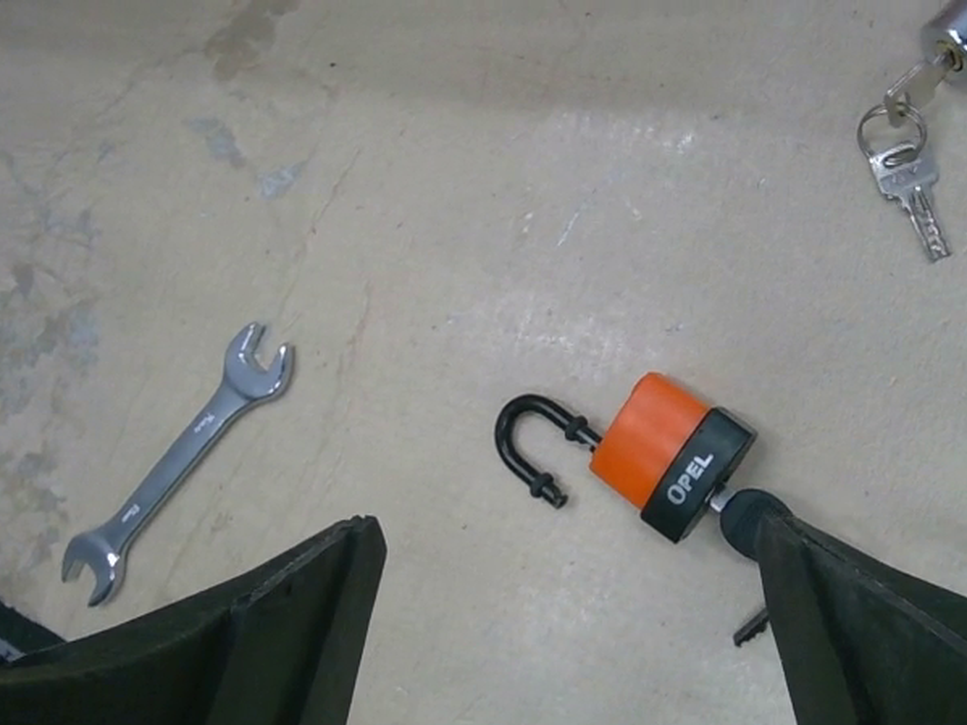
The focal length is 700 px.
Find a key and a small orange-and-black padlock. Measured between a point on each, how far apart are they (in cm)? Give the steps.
Key: pixel (901, 165), depth ≈ 22.9 cm
Small orange-and-black padlock: pixel (673, 448), depth ≈ 23.0 cm
Gap across the image ≈ 11.9 cm
Depth gap = 23.0 − 22.9 = 0.1 cm
Straight-line distance = √(gap across the image² + depth gap²) = √(11.9² + 0.1²) = 11.9 cm
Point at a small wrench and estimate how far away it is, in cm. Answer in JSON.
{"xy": [251, 386], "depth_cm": 30.6}
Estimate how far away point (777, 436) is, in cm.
24.3
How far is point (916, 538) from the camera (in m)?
0.23
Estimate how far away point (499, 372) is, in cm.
27.5
